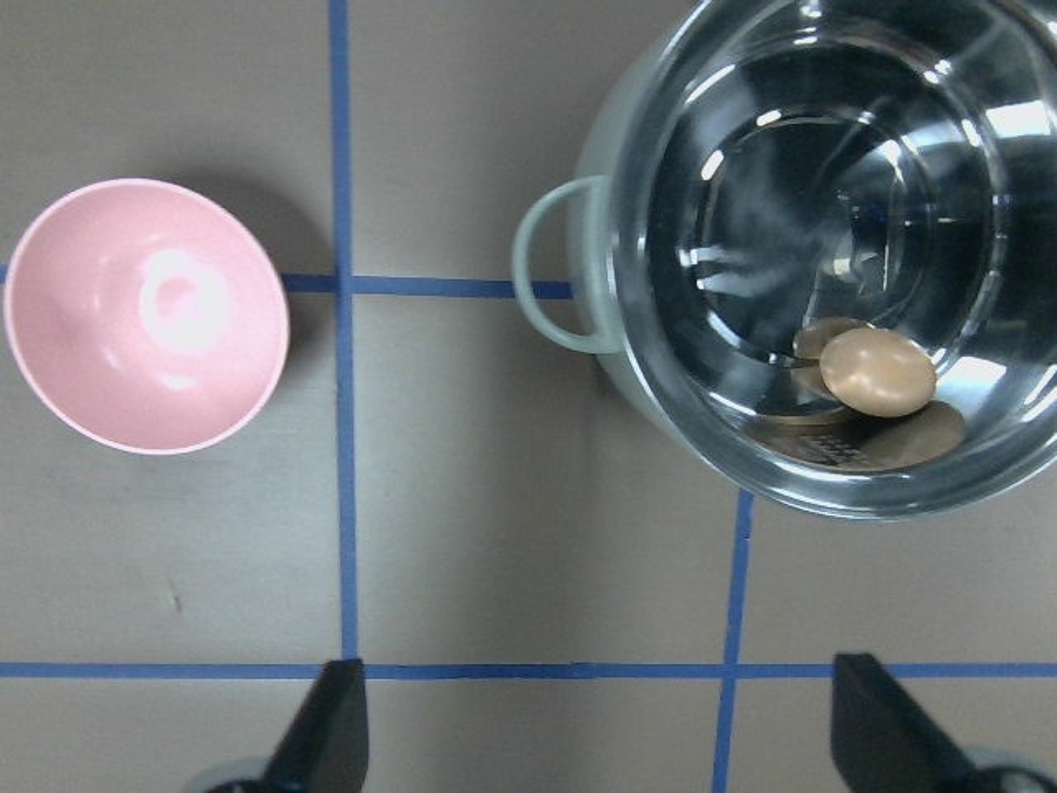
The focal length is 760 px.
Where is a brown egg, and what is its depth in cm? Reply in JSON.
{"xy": [879, 372], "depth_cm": 37.4}
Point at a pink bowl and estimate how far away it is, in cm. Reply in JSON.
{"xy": [149, 321], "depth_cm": 41.8}
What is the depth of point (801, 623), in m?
0.48
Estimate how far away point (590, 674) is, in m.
0.48
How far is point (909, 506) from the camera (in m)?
0.32
